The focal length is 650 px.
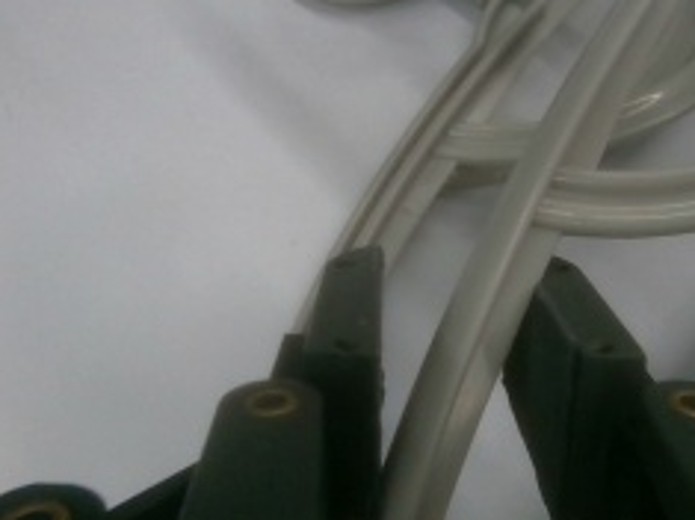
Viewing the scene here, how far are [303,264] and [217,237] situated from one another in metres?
0.026

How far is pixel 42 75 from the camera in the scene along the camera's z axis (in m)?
0.204

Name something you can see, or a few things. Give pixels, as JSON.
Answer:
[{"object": "top hanger", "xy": [471, 344]}]

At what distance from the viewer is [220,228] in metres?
0.180

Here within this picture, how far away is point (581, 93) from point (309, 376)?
54 millimetres

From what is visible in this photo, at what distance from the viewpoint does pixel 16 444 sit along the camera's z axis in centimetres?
17.4

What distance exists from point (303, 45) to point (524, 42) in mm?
66

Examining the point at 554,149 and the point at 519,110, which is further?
the point at 519,110

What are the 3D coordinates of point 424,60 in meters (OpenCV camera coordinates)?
(0.022, -0.057, 0.183)

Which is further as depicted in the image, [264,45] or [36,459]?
[264,45]

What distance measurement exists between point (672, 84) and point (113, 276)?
153 millimetres

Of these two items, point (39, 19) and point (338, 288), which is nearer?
point (338, 288)

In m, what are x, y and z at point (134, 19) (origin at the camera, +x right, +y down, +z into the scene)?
(-0.066, -0.076, 0.204)

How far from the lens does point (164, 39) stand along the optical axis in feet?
0.658

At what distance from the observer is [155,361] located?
0.568 feet

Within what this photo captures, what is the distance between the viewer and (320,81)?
7.36 inches

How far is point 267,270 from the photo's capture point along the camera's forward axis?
174 mm

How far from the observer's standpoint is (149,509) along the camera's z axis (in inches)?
2.59
